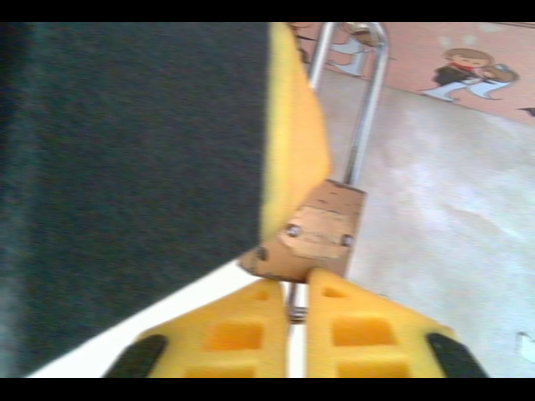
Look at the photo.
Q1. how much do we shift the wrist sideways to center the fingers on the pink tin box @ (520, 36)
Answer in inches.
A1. right by 2.5 inches

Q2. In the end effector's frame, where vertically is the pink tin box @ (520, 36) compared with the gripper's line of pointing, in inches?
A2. up by 2.3 inches

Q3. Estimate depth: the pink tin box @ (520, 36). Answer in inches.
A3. 4.0 inches

